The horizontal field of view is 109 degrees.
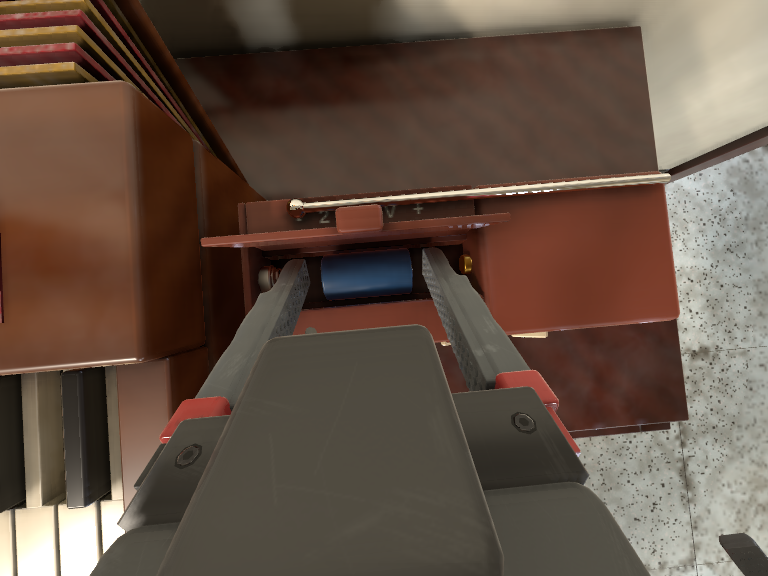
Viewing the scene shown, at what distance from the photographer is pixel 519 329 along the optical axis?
0.574 feet

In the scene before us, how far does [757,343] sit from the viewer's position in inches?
37.98

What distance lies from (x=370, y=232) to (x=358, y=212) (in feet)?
0.04

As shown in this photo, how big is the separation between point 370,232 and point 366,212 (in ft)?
0.04

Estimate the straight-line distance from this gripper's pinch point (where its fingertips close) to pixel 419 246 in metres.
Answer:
0.06

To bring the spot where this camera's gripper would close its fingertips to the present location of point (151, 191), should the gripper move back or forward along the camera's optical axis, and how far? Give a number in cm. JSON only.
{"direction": "back", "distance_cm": 2.5}

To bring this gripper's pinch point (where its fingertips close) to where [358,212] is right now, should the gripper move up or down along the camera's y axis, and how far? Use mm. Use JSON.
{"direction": "up", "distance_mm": 18}

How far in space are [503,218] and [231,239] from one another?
12.8 centimetres

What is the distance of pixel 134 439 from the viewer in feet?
0.47

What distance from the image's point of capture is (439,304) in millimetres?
128

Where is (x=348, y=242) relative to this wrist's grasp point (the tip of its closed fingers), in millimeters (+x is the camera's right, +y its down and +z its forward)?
(-14, -18, 25)

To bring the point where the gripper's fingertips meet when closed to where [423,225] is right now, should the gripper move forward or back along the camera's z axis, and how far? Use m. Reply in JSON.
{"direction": "back", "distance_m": 0.039}

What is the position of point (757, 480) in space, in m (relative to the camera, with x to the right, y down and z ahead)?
(1.289, 0.664, 0.948)

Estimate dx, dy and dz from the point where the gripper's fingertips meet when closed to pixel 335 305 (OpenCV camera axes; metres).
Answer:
(-0.023, 0.026, 0.027)

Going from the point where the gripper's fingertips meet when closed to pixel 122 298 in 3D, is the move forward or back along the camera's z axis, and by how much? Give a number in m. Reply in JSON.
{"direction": "back", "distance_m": 0.038}

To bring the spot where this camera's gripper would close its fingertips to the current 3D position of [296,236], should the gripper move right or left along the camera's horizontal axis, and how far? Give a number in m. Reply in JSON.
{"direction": "left", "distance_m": 0.029}

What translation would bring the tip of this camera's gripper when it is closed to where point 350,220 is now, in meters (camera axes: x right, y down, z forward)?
(-0.003, -0.015, -0.052)

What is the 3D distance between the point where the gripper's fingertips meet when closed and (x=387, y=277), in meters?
0.02

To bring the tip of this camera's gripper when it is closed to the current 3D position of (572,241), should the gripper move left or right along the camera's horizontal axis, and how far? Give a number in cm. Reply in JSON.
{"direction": "right", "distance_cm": 13.3}

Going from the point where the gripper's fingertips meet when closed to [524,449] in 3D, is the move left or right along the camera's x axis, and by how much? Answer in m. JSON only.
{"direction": "right", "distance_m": 0.038}
